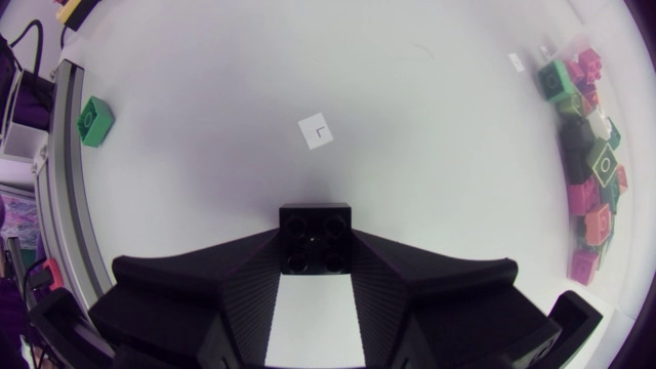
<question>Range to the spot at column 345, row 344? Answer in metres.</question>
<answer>0.123 metres</answer>
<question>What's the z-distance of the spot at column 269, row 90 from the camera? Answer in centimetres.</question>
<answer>13.7 centimetres</answer>
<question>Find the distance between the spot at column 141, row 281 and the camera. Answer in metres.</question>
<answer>0.035 metres</answer>
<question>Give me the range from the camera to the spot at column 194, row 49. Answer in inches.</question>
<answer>5.6 inches</answer>
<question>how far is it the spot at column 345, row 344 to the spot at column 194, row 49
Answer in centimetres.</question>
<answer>23.7 centimetres</answer>
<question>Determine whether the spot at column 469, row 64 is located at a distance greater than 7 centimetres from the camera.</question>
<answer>yep</answer>
